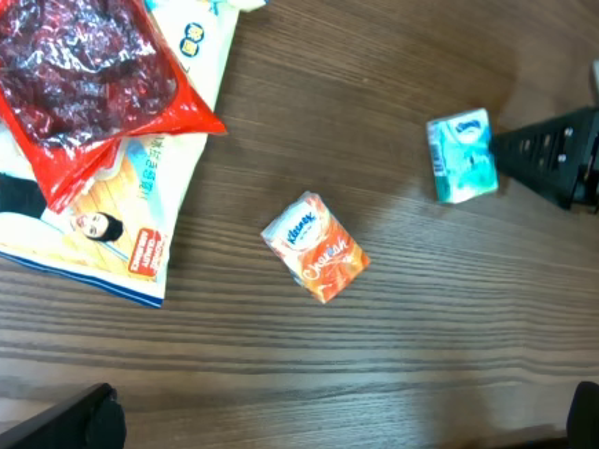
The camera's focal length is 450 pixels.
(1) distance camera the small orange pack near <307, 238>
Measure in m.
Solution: Around 0.329 m.
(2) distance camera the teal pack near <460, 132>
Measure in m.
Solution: Around 0.381 m.
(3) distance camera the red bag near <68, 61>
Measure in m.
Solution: Around 0.222 m.
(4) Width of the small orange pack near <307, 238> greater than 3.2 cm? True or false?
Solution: True.
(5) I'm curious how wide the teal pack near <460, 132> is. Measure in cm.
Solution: Around 5.0 cm.
